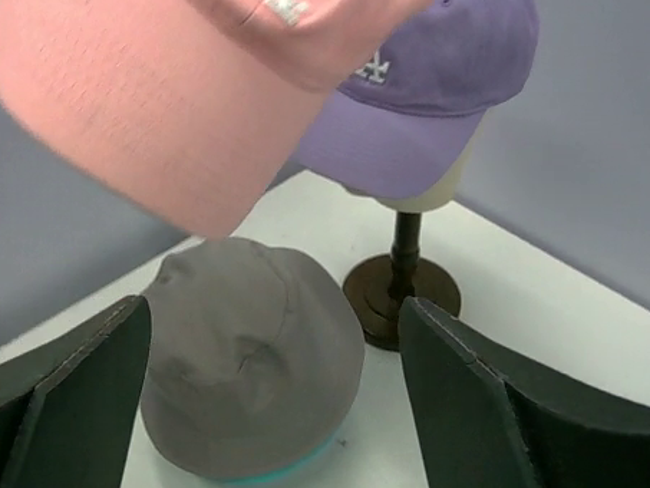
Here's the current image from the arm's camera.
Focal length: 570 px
### How far to go forward till I'm level with the lilac cap @ column 396, row 125 in meters?
0.271 m.

### How far does the lilac brim sit from the gripper fingertips in meters?
0.322 m.

### Robot, is the pink cap @ column 172, row 29 under 0.2 m from your finger tips?
Yes.

### Side offset from my fingertips to the lilac cap @ column 396, row 125 in meters?
Right 0.101 m.

### For alignment with the grey hat, what lateral step should the arm take in meters?
Left 0.009 m.

